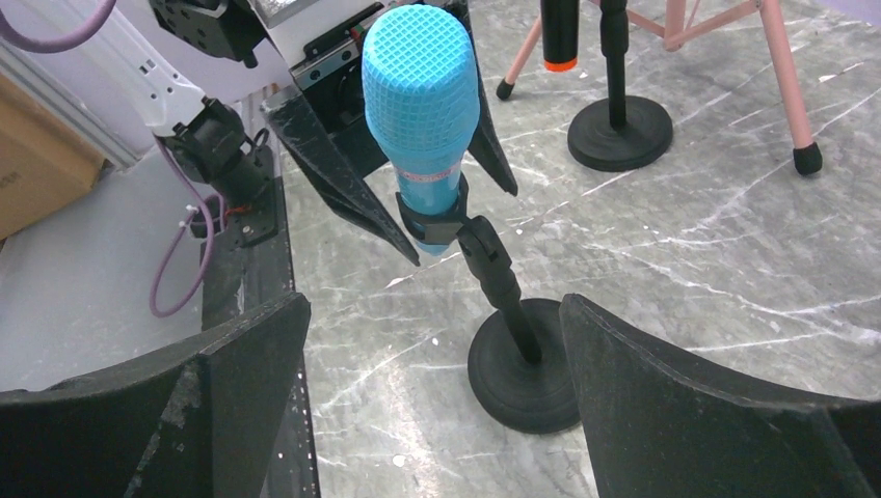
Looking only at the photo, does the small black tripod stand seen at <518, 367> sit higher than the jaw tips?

No

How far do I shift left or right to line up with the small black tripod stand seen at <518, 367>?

Right 6.3 centimeters

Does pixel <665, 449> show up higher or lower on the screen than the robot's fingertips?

Lower

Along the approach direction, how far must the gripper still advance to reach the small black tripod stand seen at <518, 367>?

Approx. 8.2 centimeters

